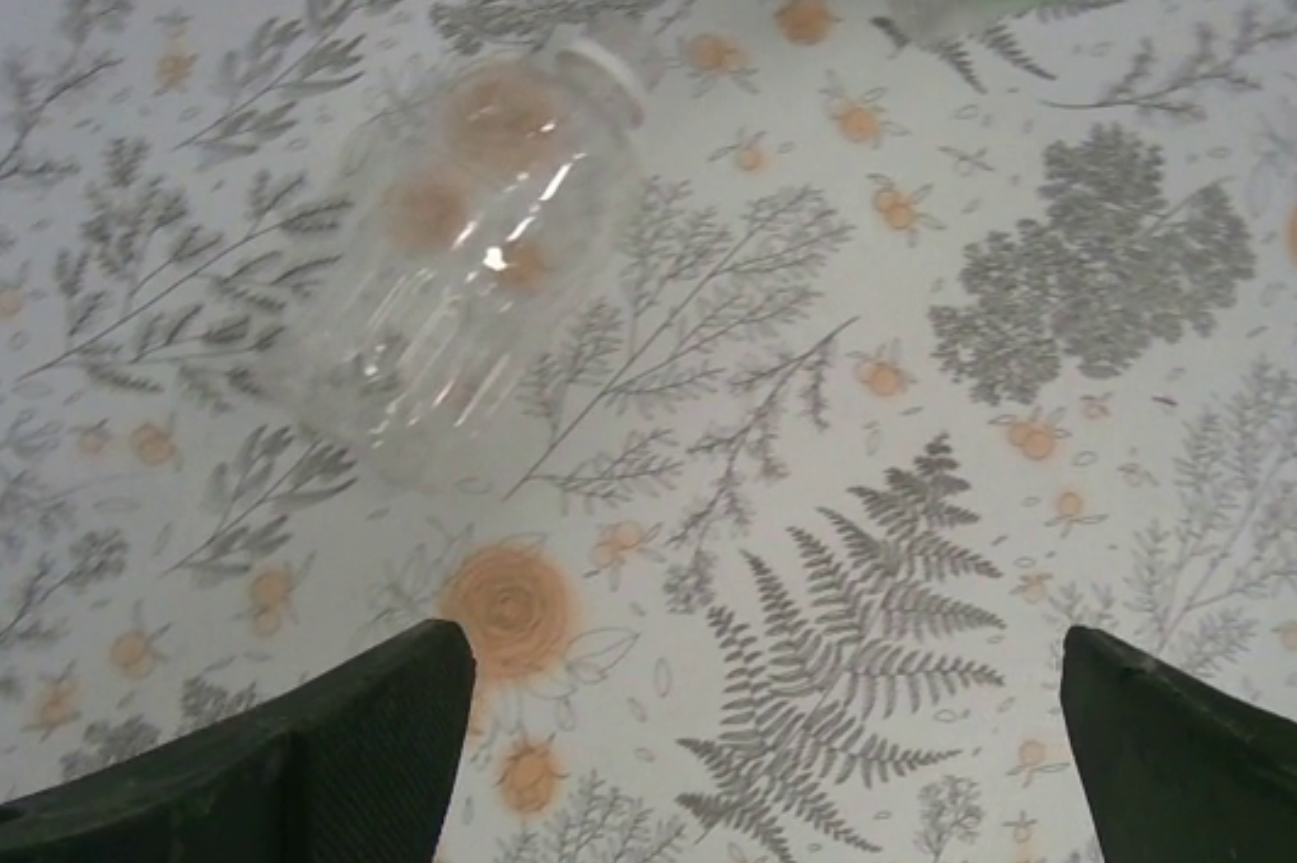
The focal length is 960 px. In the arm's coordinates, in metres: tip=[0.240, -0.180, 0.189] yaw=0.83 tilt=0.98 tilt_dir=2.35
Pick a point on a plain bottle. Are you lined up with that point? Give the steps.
Plain bottle: at (459, 254)
Going straight down, the gripper lands at: (723, 635)
Error right in the picture: about -0.093 m
Error up in the picture: about 0.131 m
Picture right, in the arm's axes = (cos(yaw), sin(yaw)) = (cos(0.83), sin(0.83)) = (0.675, 0.738)
Picture up, in the arm's axes = (-sin(yaw), cos(yaw)) = (-0.738, 0.675)
Move = error right * picture right + error up * picture up = -0.093 * (0.675, 0.738) + 0.131 * (-0.738, 0.675) = (-0.159, 0.020) m
Target = tip + move = (0.240, -0.180) + (-0.159, 0.020) = (0.081, -0.160) m
Length of the move = sqrt((-0.159)^2 + 0.020^2) = 0.160 m
Lined up (within 0.02 m)? 0.160 >= 0.02, so no
